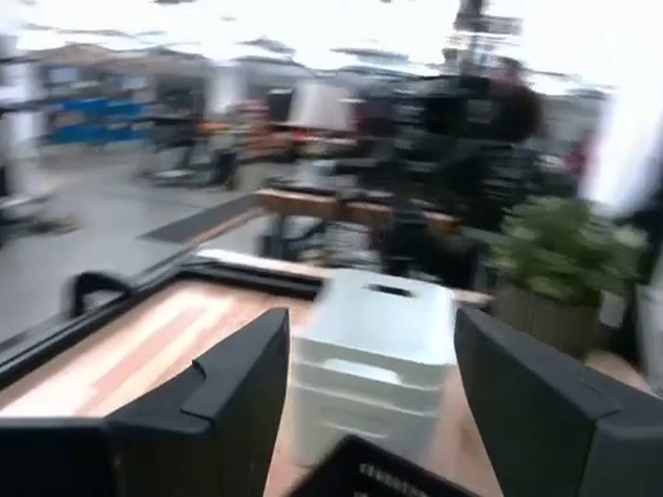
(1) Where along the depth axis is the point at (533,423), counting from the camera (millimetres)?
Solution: 70 mm.
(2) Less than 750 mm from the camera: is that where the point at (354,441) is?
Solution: Yes.
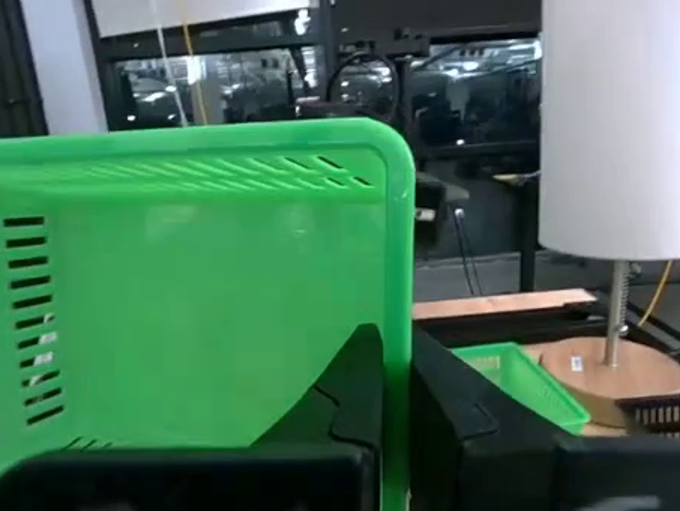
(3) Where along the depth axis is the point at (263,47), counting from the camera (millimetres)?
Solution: 3394 mm.
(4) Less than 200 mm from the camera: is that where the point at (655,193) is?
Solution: No.
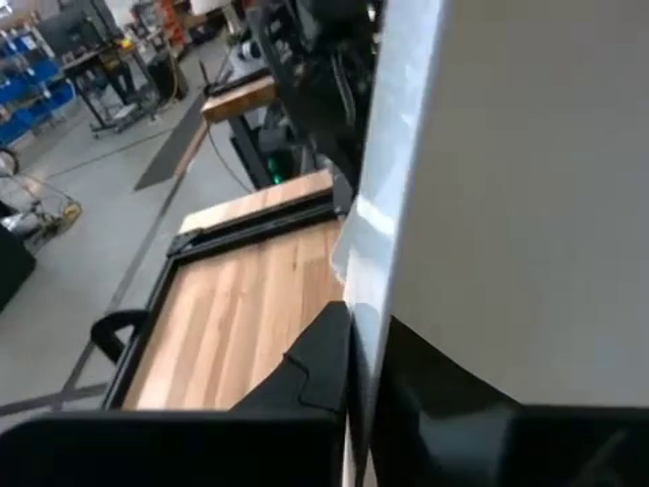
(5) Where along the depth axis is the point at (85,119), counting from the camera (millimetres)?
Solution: 5400 mm.
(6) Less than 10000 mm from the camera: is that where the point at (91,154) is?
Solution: Yes.
